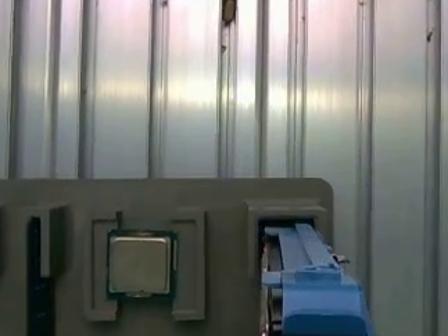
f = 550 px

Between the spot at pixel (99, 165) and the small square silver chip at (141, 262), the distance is 0.062 m.
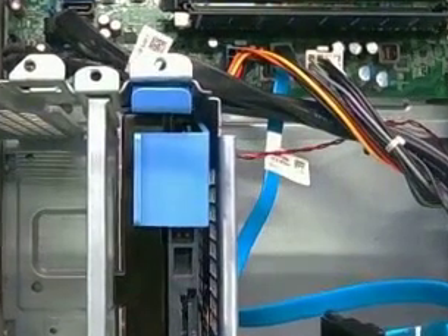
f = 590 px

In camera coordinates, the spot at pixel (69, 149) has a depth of 0.307 m.
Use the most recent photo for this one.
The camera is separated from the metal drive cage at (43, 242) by 0.304 m.
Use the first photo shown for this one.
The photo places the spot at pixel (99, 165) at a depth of 0.321 m.
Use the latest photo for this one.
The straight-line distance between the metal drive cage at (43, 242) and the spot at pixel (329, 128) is 0.159 m.
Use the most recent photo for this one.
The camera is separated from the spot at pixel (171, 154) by 0.160 m.
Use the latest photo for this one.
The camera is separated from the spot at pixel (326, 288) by 0.327 m.
